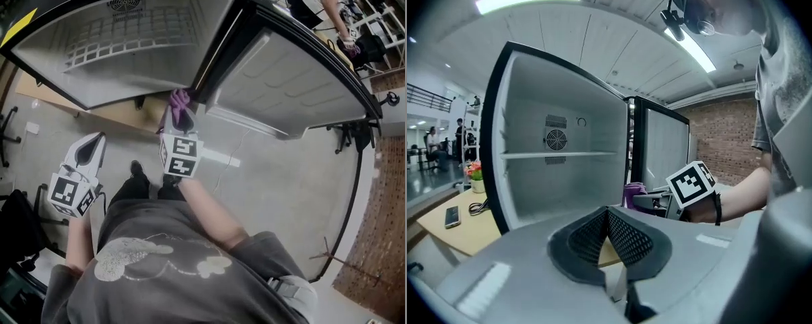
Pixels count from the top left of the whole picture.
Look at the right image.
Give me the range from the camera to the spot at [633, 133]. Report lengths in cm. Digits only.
36.6
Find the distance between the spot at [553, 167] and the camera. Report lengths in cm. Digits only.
38.4
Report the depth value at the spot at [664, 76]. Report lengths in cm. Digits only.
185.4
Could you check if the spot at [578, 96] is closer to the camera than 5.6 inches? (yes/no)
No.
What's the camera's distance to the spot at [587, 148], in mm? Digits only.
493
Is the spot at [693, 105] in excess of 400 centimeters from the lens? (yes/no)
No.
